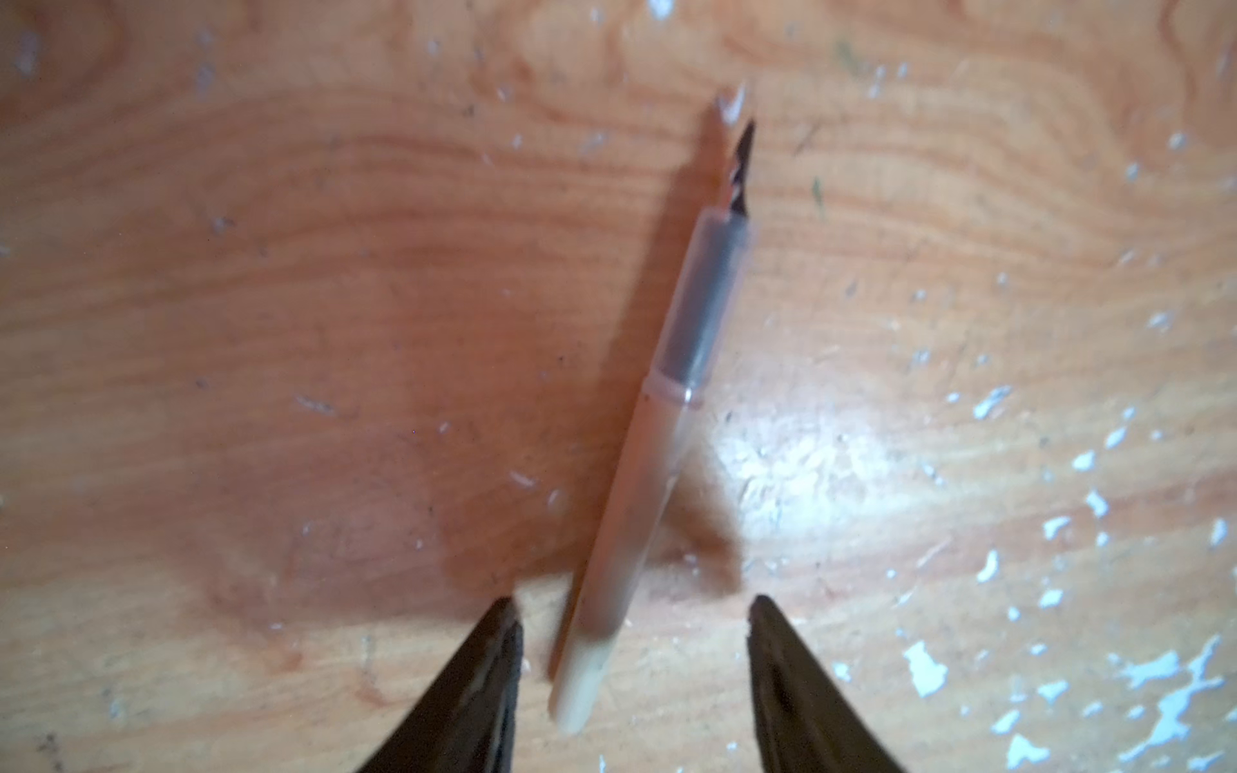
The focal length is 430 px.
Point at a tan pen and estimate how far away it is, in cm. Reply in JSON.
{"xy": [659, 433], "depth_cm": 8.3}
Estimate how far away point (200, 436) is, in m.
0.077
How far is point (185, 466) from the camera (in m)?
0.079
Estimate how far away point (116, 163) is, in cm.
6.4
